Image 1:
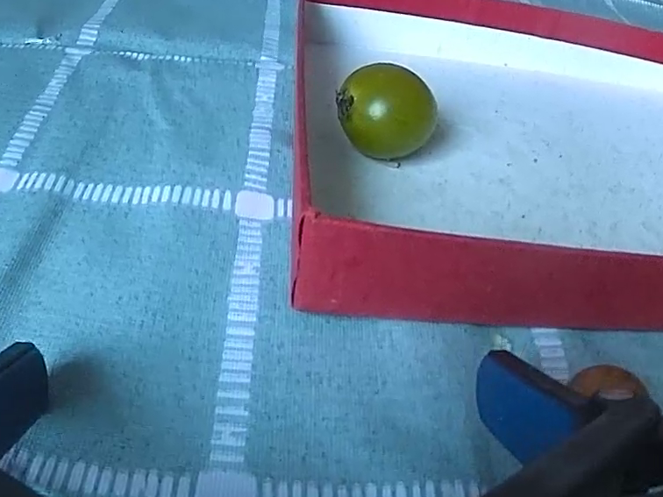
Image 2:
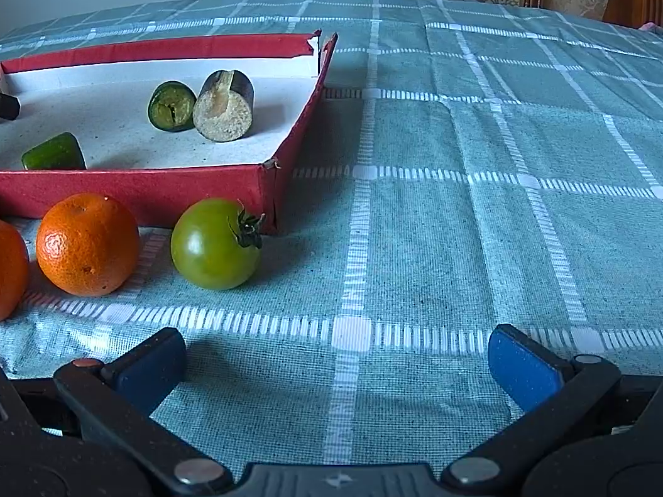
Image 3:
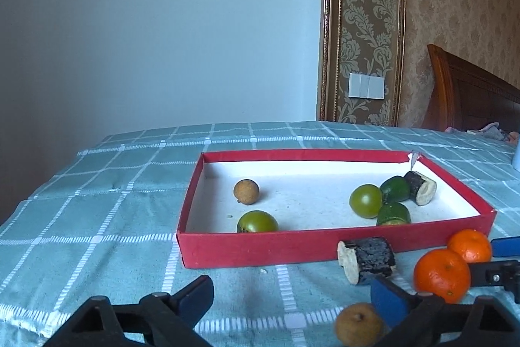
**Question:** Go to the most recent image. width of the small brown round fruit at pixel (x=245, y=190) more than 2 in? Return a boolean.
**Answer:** false

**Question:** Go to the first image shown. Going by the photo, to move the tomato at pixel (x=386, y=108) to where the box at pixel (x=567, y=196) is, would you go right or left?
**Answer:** right

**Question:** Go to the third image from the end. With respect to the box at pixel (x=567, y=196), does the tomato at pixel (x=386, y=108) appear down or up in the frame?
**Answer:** up

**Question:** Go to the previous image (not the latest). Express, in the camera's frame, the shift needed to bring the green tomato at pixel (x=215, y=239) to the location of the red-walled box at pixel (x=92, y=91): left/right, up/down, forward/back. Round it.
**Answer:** left: 6 in / up: 4 in / forward: 7 in

